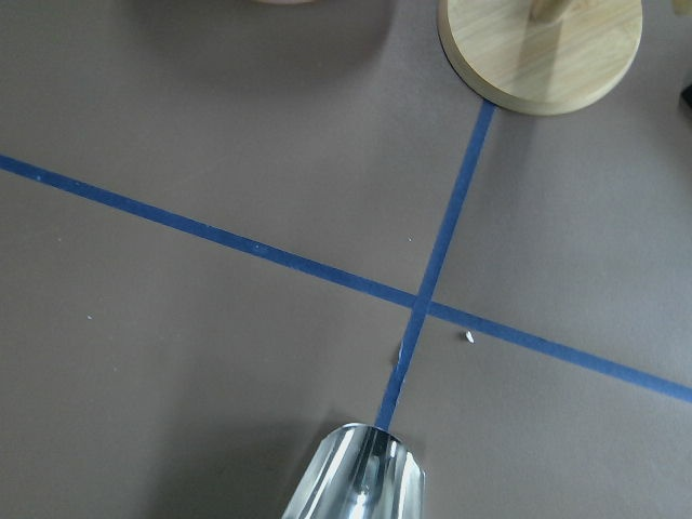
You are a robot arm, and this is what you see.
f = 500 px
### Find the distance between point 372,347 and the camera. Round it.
Approximately 34 centimeters.

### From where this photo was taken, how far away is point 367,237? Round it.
Maybe 35 centimeters.

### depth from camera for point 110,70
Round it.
I'd say 36 centimeters.

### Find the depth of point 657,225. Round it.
The camera is 36 centimeters from point 657,225.

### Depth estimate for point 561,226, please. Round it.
Depth: 36 centimeters.

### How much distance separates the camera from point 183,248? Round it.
I'd estimate 35 centimeters.

